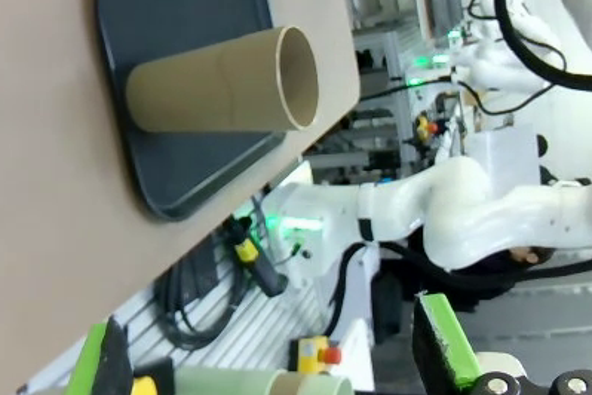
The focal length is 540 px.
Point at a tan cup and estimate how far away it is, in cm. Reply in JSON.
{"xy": [250, 83], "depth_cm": 40.6}
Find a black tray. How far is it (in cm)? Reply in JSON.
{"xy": [163, 2], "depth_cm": 54.4}
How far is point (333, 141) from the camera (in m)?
2.811
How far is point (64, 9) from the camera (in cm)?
42.6
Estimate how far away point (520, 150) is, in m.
2.246
